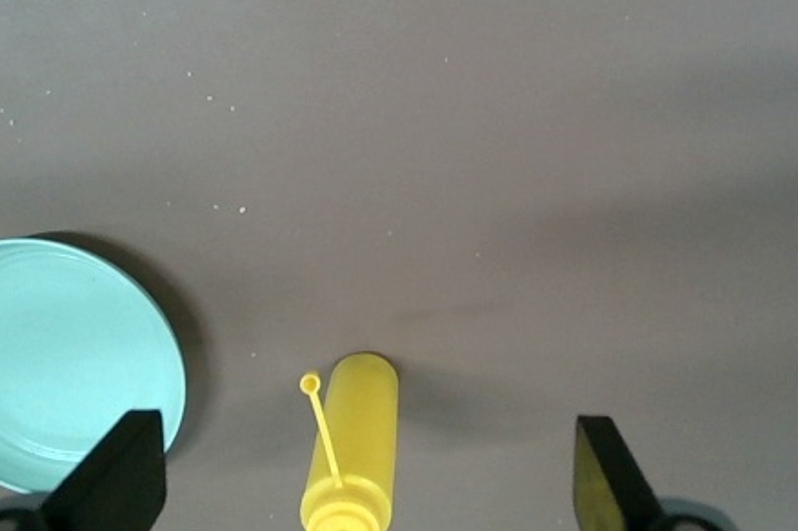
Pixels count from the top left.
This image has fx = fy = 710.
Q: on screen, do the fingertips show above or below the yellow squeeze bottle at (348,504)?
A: In the picture, the fingertips are above the yellow squeeze bottle at (348,504).
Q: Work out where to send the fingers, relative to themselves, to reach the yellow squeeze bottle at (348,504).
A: 1.0 inches to the left, 5.1 inches down and 6.9 inches forward in the gripper frame.
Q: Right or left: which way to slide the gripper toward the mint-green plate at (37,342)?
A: Looks like left.
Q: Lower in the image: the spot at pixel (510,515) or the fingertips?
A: The spot at pixel (510,515) is lower in the image.
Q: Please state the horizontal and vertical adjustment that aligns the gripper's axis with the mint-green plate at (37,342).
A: In the gripper's frame, pointing the fingers straight at the mint-green plate at (37,342) calls for a shift of 10.3 inches to the left and 4.0 inches down.
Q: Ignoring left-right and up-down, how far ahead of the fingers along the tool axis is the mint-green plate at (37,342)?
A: 13.0 inches more.
